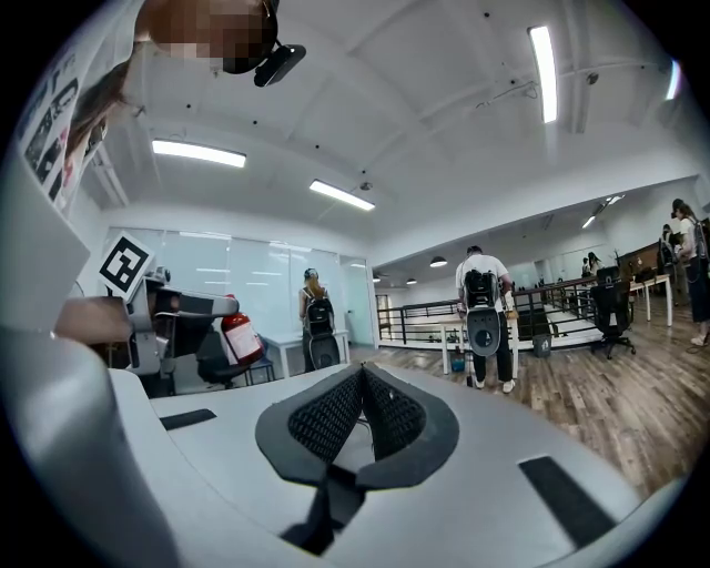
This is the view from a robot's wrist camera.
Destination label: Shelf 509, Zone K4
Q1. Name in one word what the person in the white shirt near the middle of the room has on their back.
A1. Backpack

Q2. Could you check which is nearer to the camera, pixel (x=374, y=234) or the point seen at (x=240, y=340)?
A2. The point seen at (x=240, y=340).

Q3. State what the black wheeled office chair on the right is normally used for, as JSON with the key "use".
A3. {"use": "sitting at a desk"}

Q4. Tell me by how much pixel (x=351, y=358) is farther from the camera than pixel (x=487, y=212).
A4. 0.84 m.

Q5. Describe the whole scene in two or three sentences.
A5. A fisheye view shows a large indoor room with a wood-look floor, white ceiling and bright strip lights. Several people stand around the room, some at white tables, and there is a black railing and a wheeled office chair on the right. Dark gripper jaws with a textured inner surface are in the foreground, and a black-and-white square marker is on the left.

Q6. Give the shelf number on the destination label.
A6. Shelf 509

